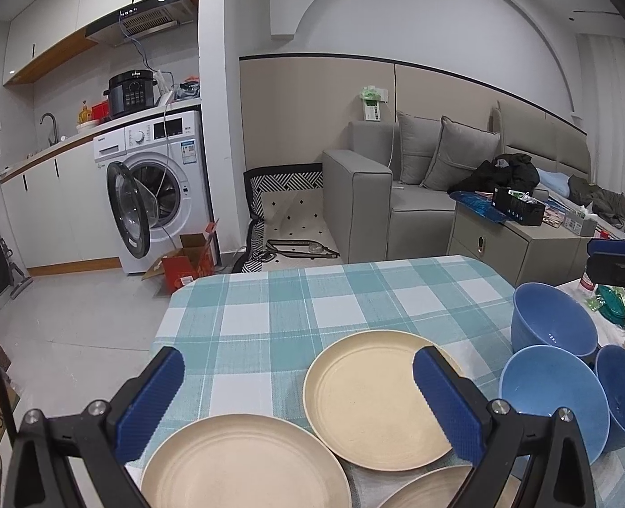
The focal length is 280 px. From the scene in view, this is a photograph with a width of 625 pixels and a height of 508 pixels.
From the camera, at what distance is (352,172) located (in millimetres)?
1093

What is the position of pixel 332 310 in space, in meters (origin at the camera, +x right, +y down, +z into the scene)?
(0.032, 0.092, 0.439)

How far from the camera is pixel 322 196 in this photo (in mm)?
1902

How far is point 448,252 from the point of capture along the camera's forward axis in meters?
1.092

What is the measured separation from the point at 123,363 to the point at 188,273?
483 millimetres

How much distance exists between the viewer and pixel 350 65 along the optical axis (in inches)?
59.37

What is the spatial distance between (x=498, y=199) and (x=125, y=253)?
179.8 cm

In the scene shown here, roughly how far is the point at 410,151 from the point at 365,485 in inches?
65.74

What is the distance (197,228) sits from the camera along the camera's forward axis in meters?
1.310

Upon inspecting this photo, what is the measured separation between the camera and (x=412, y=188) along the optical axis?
1503 mm

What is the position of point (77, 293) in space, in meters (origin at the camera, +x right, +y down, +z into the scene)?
(-1.419, 0.221, 1.195)

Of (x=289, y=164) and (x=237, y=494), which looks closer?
(x=237, y=494)

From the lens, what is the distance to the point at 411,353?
0.336 m

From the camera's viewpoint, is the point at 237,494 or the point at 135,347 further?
the point at 135,347

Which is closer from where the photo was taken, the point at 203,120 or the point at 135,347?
the point at 135,347

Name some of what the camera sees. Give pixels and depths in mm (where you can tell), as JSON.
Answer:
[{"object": "grey sofa", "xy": [413, 195], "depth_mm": 1376}, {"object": "red cardboard box", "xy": [188, 266], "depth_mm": 1084}, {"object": "washing machine", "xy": [154, 186]}]

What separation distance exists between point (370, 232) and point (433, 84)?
1364 mm

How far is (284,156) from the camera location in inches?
69.32
